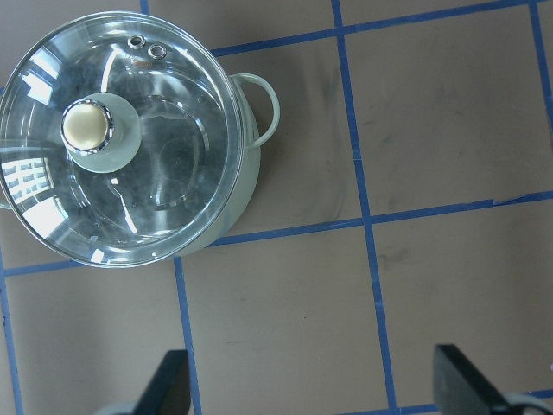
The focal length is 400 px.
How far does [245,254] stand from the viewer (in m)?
0.503

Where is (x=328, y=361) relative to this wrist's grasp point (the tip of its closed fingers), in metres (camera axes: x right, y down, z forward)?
(0.047, 0.135, 0.336)

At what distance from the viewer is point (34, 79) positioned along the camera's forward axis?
0.388m

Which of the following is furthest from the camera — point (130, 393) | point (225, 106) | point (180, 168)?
point (130, 393)

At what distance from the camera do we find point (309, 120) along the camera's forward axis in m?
0.497

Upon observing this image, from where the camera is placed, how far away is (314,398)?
1.629ft

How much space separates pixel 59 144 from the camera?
1.388 feet

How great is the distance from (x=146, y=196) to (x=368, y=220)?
0.261 m

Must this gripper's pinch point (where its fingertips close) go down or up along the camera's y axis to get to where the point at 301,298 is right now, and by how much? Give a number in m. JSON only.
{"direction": "down", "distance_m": 0.057}

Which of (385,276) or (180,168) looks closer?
(180,168)

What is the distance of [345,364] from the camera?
494mm

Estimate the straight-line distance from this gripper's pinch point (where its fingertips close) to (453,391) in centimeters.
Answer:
5.4

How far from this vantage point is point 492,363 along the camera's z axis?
18.98 inches

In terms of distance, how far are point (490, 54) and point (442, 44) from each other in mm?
58

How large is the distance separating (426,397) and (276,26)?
49.4 centimetres

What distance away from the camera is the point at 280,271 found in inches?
19.67

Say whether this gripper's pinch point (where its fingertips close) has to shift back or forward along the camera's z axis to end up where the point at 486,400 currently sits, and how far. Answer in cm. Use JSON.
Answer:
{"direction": "back", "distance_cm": 5.0}

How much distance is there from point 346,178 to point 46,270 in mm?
407

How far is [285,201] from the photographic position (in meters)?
0.499

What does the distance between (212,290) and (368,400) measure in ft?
0.773

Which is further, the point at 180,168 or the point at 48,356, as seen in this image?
the point at 48,356

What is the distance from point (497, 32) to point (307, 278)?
0.379 metres

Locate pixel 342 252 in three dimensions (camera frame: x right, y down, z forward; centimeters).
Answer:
(7.5, 5.9, 49.5)

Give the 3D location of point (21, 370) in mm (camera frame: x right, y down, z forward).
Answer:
(-344, 218, 522)

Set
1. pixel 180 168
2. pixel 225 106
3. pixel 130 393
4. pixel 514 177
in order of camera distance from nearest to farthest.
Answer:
pixel 225 106
pixel 180 168
pixel 514 177
pixel 130 393

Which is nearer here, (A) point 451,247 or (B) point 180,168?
(B) point 180,168

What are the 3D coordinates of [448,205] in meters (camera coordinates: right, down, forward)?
(0.202, 0.001, 0.486)
